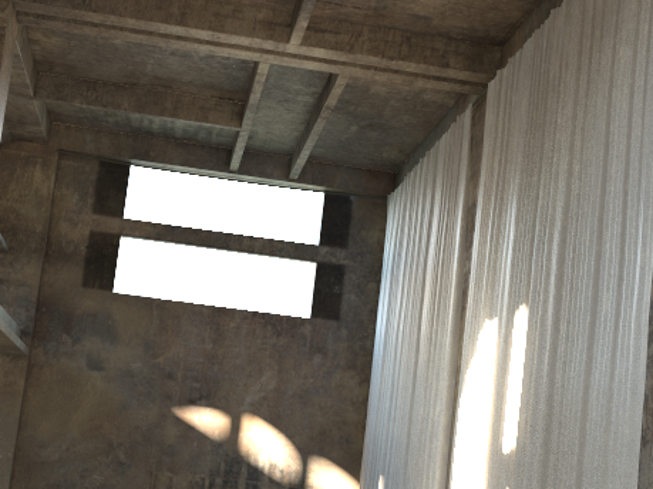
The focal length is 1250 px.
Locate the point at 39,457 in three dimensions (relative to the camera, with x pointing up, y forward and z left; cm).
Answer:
(-485, 2824, 655)

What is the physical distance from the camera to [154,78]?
2527 centimetres

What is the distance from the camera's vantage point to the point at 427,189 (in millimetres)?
25254

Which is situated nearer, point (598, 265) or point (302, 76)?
point (598, 265)

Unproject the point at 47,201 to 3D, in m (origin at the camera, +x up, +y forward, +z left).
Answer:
(0.99, 28.99, 6.46)

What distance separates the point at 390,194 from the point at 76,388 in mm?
8743

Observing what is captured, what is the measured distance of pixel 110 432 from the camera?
93.7 ft

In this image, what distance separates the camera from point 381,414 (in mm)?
26864

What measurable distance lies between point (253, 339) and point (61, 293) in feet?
15.1

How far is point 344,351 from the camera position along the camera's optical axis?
29.7 m

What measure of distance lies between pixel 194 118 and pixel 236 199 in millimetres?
32997

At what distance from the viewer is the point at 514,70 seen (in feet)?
64.7

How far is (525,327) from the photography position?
1709 centimetres

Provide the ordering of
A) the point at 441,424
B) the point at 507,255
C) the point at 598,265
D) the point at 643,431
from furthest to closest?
1. the point at 441,424
2. the point at 507,255
3. the point at 598,265
4. the point at 643,431

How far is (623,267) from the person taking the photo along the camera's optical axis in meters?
13.8

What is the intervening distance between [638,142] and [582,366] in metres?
2.68

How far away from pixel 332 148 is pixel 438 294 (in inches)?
280

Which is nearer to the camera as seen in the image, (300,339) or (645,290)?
(645,290)

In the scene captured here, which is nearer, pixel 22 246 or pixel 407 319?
pixel 407 319

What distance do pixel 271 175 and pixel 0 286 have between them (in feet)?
22.3

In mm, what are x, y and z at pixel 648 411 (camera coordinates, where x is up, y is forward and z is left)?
(-1732, 12880, -3323)

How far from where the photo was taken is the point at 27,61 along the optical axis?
78.9 ft

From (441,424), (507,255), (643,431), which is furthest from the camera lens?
(441,424)
